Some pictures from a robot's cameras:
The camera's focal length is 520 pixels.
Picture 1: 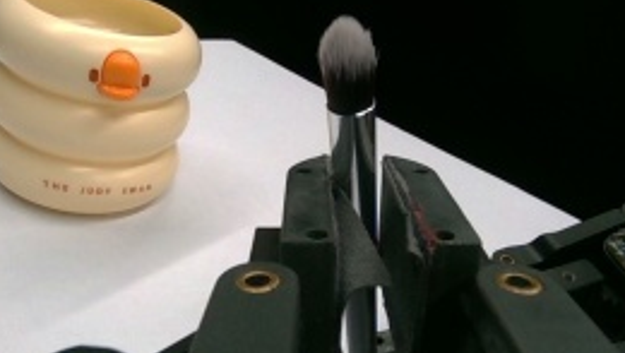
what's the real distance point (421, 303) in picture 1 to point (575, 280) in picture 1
11.3cm.
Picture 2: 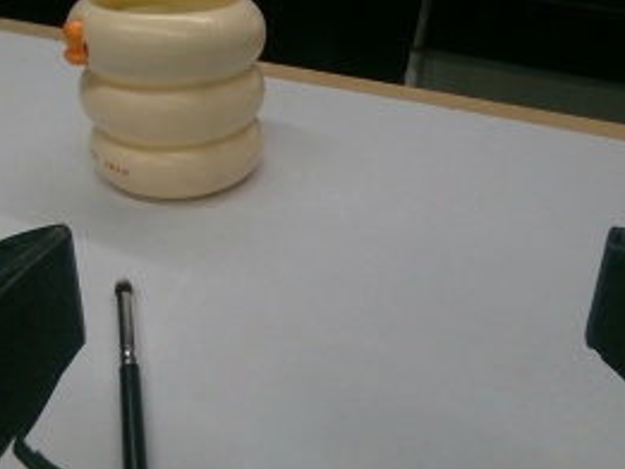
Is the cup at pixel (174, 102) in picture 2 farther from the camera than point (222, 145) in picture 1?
No.
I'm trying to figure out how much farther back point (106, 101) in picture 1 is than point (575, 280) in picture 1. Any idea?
6.8cm.
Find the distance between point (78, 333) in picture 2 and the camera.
8.4cm.
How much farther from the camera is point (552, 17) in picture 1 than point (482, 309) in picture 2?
51.8cm.
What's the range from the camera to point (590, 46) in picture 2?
144.7cm.
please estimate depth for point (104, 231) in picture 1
26.7cm.
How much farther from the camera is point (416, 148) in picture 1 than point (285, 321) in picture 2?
28.4cm.
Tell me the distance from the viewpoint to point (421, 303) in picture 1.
8.0cm.
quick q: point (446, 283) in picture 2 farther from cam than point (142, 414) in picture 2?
Yes.
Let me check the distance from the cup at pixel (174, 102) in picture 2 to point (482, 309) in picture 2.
17.2cm.
